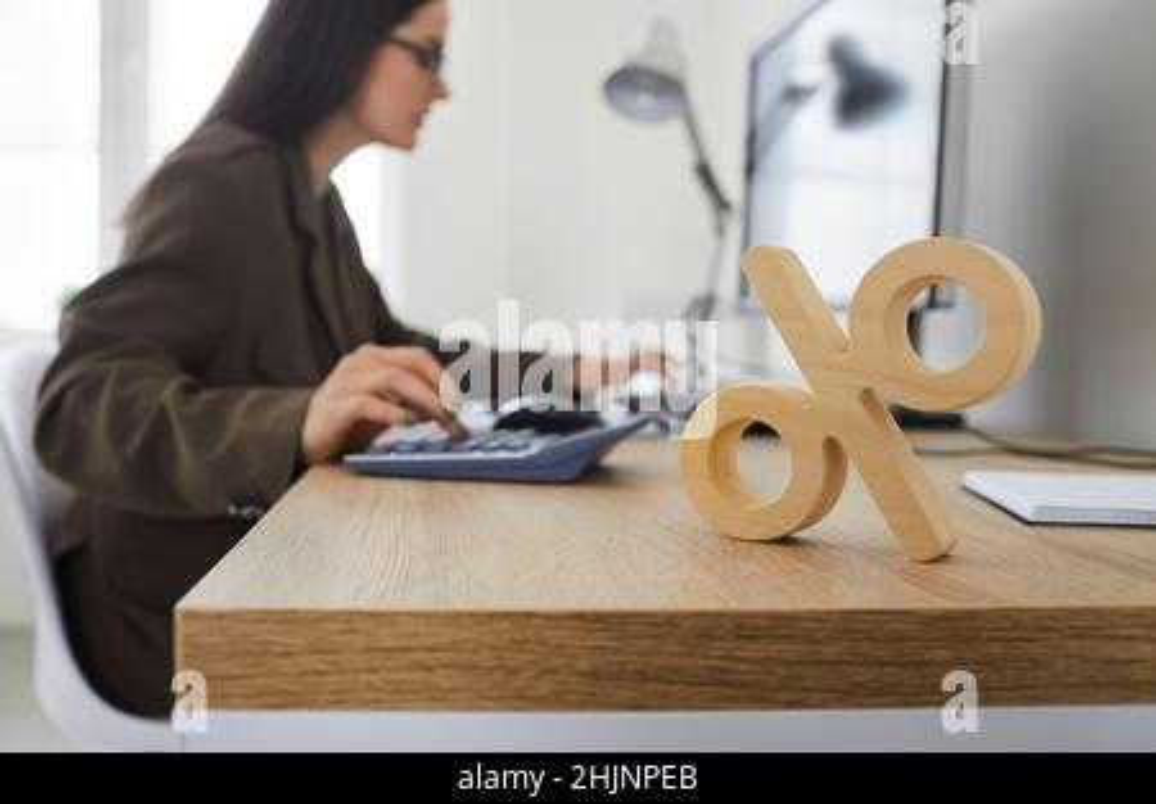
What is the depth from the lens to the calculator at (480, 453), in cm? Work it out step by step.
Edges: (343, 458), (615, 447)
Actual size across the view ≈ 16.3 cm
Size in the image = √((615 - 343)² + (458 - 447)²) = 272 px
Focal length ≈ 1050 px
Depth = focal length × actual size / size in the image = 1050 × 16.3 / 272 = 62.9 cm
